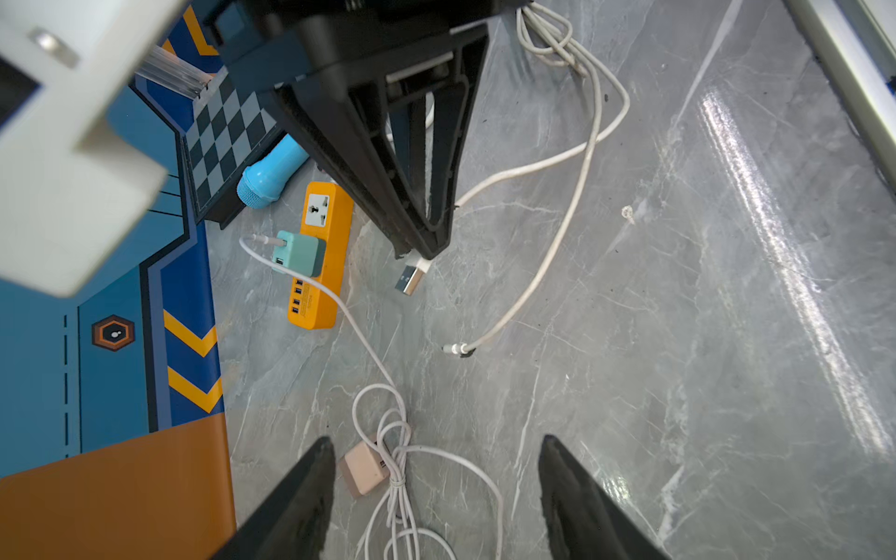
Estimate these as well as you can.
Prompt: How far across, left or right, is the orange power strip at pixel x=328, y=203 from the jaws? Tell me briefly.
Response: My estimate is 0.124 m to the left.

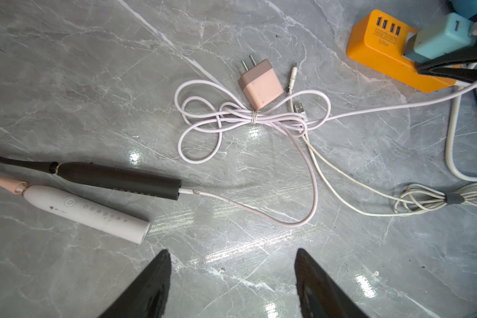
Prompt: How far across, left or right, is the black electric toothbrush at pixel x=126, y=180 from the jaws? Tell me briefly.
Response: My estimate is 0.125 m to the left.

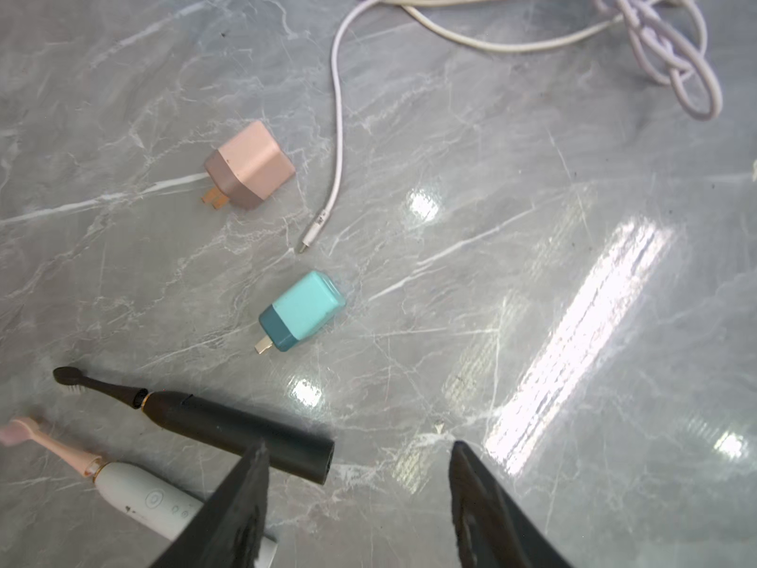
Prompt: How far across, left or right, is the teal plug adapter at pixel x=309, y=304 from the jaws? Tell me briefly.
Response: My estimate is 0.030 m to the left.

